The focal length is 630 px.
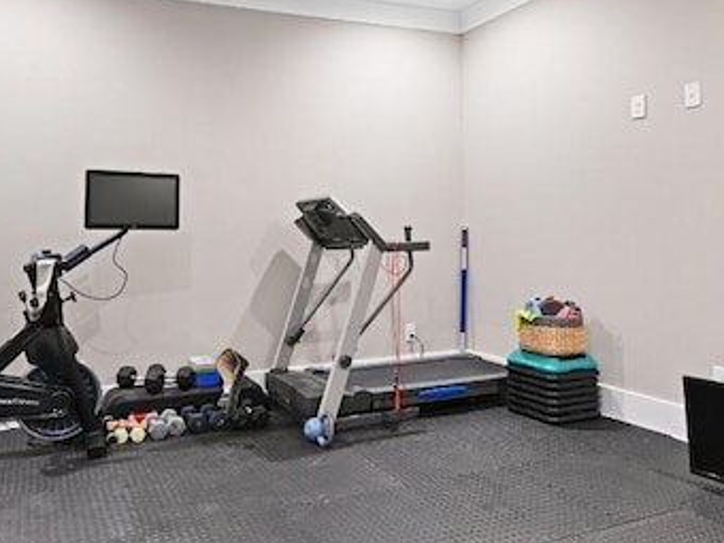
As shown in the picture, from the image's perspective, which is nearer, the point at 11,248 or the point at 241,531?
the point at 241,531

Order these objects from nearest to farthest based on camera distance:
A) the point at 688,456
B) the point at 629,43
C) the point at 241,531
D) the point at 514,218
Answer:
1. the point at 241,531
2. the point at 688,456
3. the point at 629,43
4. the point at 514,218

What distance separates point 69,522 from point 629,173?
388 cm

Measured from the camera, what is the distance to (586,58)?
4623 millimetres

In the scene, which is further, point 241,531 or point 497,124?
point 497,124

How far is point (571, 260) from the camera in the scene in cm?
478

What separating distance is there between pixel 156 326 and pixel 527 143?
3.17 meters

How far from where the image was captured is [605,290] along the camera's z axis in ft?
14.9

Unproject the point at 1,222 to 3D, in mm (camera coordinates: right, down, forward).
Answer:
(-2401, -326, 3891)

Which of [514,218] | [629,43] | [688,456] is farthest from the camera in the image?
[514,218]

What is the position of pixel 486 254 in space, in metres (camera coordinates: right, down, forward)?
(1.02, -0.15, 5.51)

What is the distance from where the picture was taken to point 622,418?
14.6ft

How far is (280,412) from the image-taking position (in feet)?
14.7

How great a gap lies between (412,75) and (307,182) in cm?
137

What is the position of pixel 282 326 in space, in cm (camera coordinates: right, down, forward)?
(-65, 43, 491)

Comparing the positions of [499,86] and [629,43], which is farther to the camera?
[499,86]

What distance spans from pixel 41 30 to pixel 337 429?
130 inches

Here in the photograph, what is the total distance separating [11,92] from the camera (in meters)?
3.88

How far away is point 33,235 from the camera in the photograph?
13.1ft

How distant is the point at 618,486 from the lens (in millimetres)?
3367

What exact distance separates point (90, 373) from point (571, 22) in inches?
161

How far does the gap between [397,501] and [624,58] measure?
126 inches

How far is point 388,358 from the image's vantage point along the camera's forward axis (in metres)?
5.35
